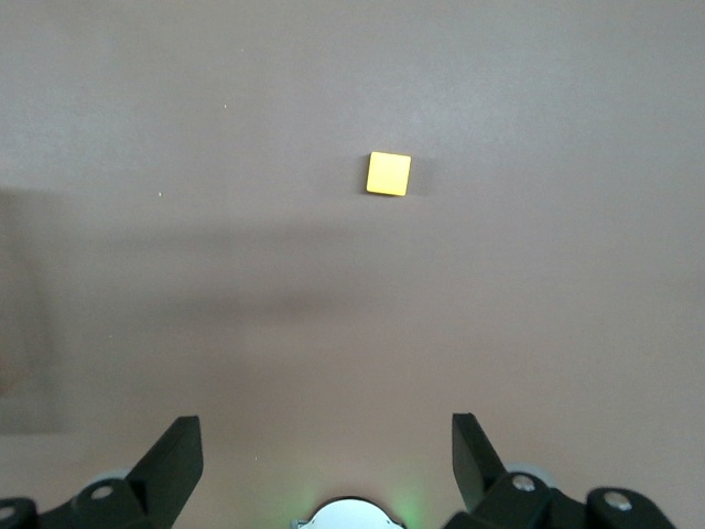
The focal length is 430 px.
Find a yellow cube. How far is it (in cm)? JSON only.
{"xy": [388, 176], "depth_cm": 54.6}
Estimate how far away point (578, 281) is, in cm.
61.2
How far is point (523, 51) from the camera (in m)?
0.542
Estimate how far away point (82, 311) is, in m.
0.643
